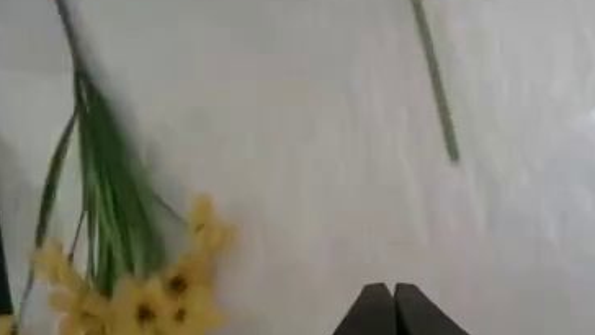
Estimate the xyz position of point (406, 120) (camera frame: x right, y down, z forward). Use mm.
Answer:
(53, -23, 258)

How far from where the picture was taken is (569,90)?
0.228 metres

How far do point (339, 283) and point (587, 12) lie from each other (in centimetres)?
16.8

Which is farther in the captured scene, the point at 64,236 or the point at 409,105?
the point at 64,236

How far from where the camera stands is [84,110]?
0.349m

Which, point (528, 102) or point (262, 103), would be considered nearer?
point (528, 102)

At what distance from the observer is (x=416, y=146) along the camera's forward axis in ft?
0.830

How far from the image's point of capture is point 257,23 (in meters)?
0.308

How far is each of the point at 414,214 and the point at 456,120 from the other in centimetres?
4.9

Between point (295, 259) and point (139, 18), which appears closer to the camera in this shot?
point (295, 259)

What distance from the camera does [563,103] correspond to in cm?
22.8

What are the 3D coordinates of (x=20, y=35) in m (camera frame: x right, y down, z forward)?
(-0.193, -0.091, 0.395)

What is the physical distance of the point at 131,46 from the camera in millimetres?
347

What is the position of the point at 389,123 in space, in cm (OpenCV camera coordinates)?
(4.6, -2.1, 26.1)

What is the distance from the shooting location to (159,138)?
1.056 feet

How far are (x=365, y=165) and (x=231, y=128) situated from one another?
0.083 metres

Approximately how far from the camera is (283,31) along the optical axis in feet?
0.981

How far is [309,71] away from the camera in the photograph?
28.7 centimetres

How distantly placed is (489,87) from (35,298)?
294 millimetres

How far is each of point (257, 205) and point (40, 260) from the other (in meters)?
0.155

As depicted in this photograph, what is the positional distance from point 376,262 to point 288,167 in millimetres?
69
